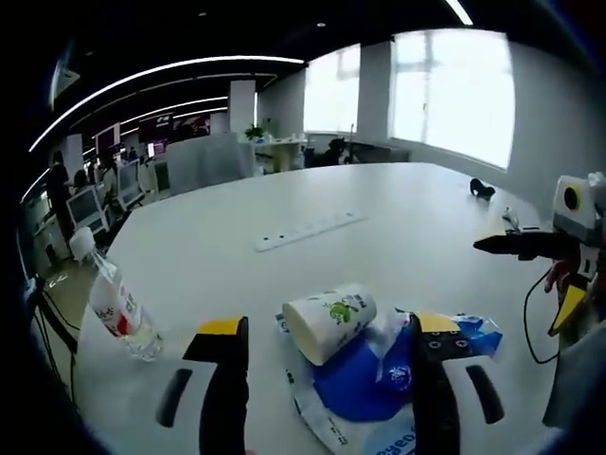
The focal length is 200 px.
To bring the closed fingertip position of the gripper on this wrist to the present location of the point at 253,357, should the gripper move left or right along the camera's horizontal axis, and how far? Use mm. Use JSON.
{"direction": "left", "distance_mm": 76}

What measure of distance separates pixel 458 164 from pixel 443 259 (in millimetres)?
2133

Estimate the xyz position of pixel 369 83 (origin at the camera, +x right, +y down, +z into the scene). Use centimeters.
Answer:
(71.6, -228.7, 237.8)

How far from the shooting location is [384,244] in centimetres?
40.4

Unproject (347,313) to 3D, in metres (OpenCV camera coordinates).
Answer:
(0.023, 0.074, 0.178)

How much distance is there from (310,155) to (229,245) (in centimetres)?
233.6

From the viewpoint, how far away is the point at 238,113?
4260 mm

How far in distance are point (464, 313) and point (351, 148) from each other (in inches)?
113.47

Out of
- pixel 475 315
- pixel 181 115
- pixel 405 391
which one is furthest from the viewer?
pixel 181 115

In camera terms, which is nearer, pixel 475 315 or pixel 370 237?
pixel 475 315

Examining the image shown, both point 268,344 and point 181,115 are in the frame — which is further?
point 181,115

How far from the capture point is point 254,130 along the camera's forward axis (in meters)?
3.01

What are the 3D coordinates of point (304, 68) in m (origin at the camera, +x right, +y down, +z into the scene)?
(-0.420, -3.761, 3.421)

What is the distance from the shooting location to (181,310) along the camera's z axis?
0.746ft

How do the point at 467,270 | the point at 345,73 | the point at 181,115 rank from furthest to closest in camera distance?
the point at 181,115, the point at 345,73, the point at 467,270

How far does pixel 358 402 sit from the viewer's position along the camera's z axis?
136 millimetres

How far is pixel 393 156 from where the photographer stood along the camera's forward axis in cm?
216.3

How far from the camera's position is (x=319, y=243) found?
403 millimetres

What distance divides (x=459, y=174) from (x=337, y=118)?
261.4cm

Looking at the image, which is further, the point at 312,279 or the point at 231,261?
the point at 231,261

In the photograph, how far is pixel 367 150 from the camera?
2511 millimetres

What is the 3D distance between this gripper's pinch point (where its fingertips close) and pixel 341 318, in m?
0.06

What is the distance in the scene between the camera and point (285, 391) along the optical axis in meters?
0.15

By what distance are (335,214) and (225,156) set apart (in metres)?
0.83

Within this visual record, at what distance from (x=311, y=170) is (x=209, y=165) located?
0.57 meters

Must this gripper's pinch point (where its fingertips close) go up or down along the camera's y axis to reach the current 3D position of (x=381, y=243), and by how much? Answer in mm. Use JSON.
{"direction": "up", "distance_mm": 31}

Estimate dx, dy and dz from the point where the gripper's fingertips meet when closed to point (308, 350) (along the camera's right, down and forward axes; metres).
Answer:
(-0.012, 0.062, 0.046)
